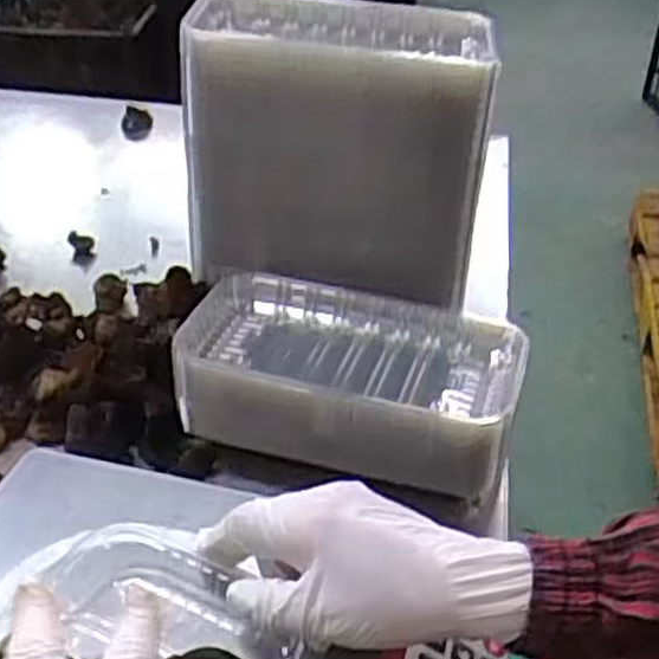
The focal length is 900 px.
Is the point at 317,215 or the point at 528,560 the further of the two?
the point at 317,215

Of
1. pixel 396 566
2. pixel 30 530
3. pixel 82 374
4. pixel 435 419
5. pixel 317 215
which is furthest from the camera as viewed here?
pixel 317 215

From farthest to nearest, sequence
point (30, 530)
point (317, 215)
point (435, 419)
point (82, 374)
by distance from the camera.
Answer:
point (317, 215) > point (82, 374) > point (435, 419) > point (30, 530)

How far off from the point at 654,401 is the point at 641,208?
0.822 meters

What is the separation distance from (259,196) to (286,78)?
123 millimetres

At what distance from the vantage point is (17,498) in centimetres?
46.8

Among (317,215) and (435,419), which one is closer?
(435,419)

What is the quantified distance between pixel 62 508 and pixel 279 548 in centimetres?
14.3

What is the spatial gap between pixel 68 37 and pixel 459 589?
6.787ft

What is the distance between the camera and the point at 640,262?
231.5 cm

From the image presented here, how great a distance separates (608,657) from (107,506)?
255 millimetres

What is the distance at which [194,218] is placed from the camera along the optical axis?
2.454ft

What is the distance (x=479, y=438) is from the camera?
0.590m

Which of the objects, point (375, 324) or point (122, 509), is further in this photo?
point (375, 324)

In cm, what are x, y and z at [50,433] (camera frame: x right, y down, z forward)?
(-20.9, 7.8, 67.3)

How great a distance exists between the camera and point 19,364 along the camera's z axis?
0.722 m

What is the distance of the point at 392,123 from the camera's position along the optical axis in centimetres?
68.7

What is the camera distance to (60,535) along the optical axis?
0.452m

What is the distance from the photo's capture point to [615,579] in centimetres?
35.2

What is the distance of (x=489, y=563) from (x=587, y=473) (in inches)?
64.00

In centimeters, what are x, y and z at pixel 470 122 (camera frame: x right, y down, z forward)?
(11.1, -16.2, 71.3)

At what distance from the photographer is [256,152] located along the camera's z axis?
676 millimetres

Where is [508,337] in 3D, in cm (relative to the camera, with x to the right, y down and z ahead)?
(13.4, 0.6, 66.9)
